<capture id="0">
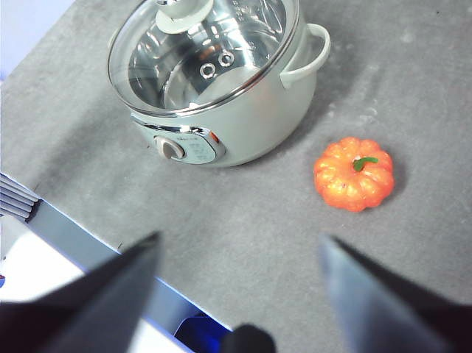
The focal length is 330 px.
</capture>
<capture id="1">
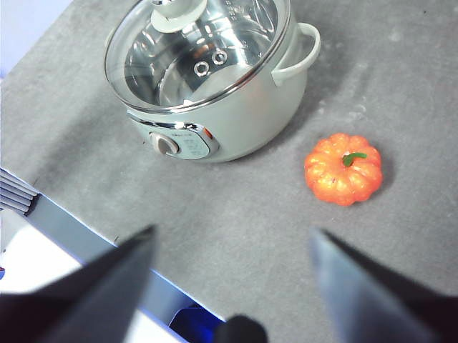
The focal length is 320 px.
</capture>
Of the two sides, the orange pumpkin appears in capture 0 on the right.
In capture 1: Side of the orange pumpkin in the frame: right.
